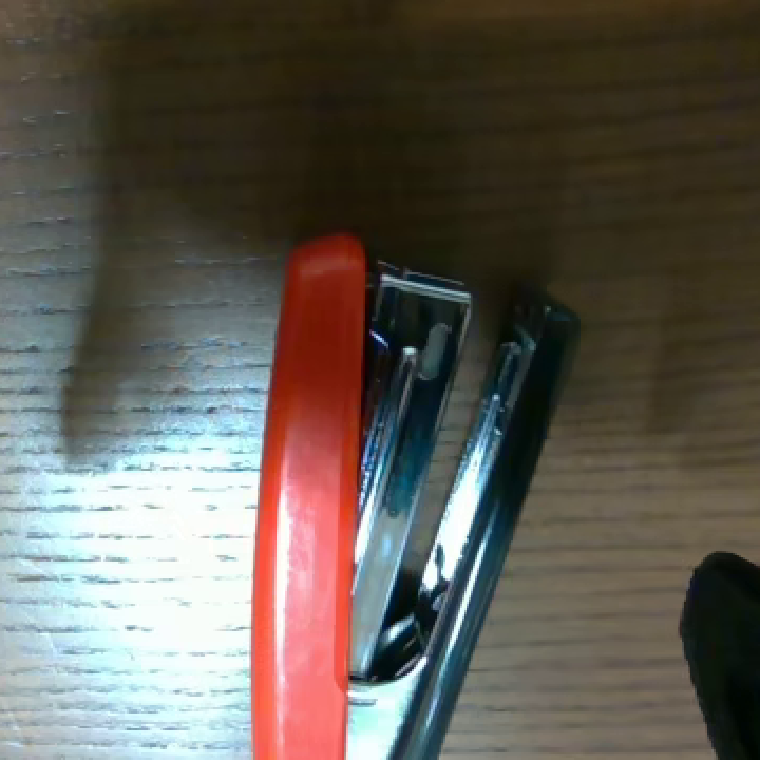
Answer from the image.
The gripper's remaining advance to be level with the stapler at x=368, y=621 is 13 mm.
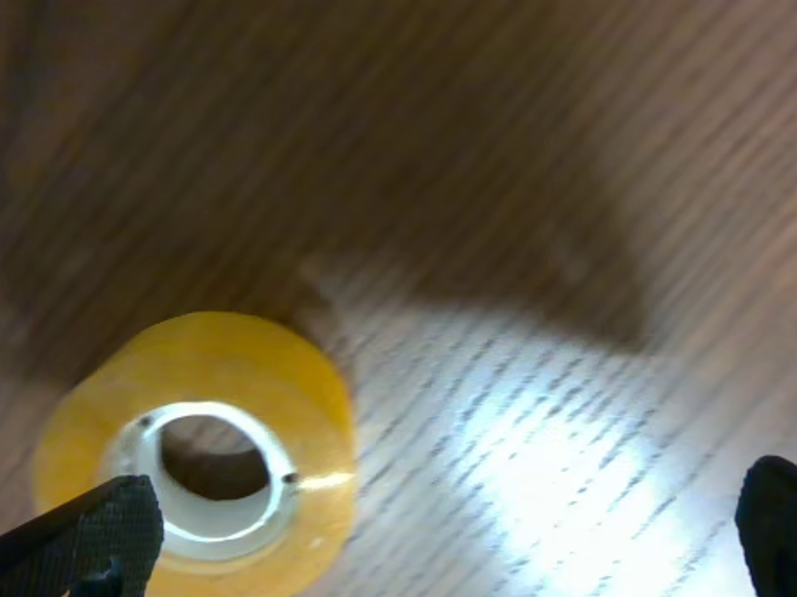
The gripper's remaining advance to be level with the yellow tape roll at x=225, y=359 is 10 mm.
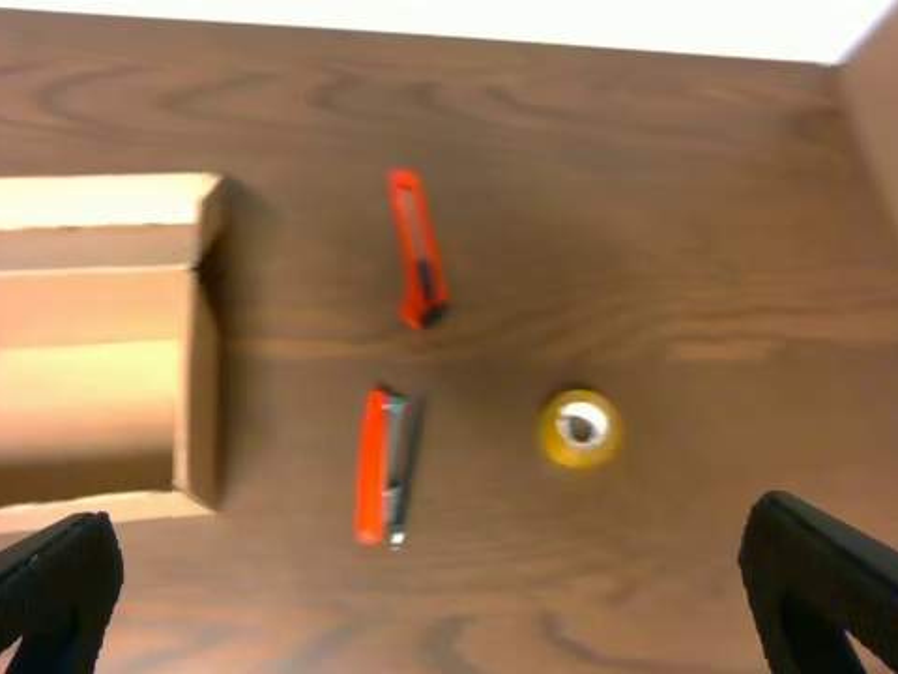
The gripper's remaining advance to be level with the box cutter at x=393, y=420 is 311 mm.
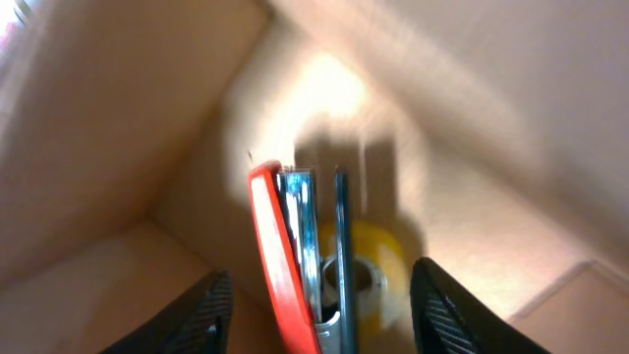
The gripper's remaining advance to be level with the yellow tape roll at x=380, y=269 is 46 mm.
